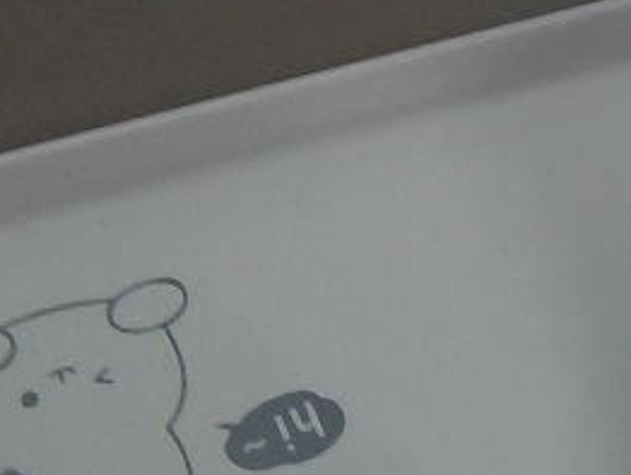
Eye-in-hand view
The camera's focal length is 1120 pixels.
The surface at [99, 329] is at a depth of 11 in.
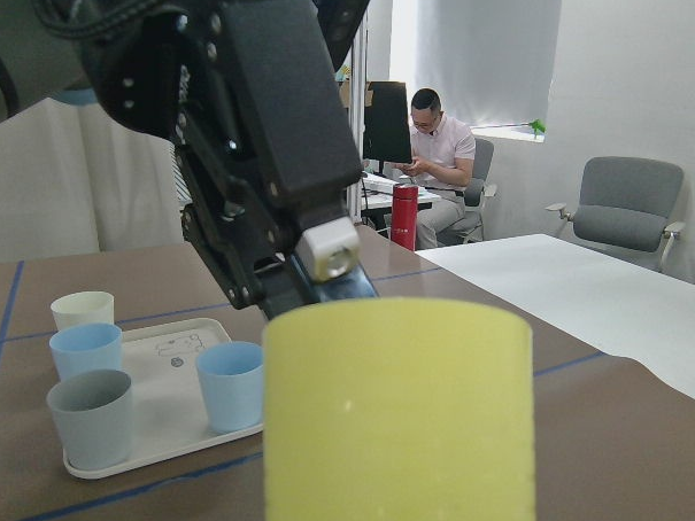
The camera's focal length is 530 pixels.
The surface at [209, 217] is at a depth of 9 in.
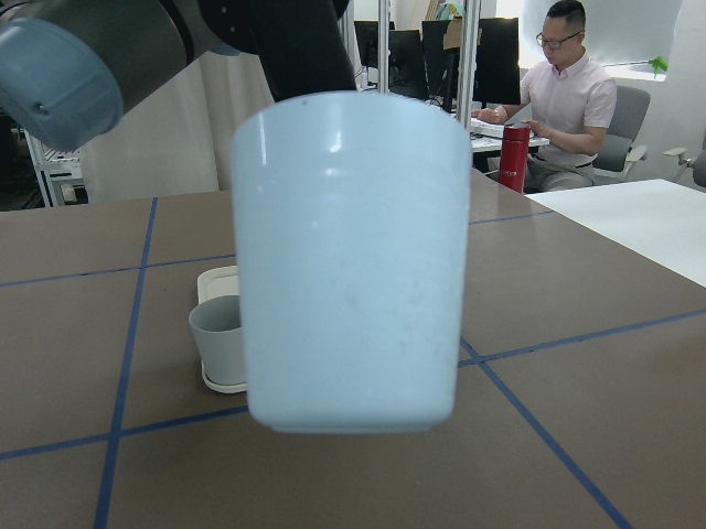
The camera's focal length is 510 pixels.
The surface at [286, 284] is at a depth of 5 in.
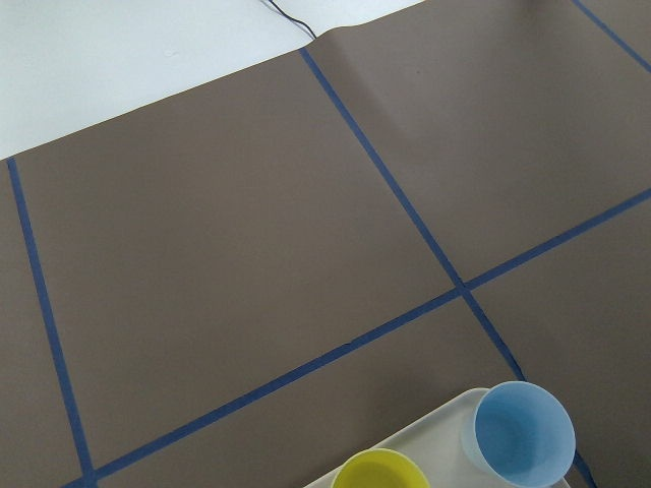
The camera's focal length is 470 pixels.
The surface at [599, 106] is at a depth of 24 in.
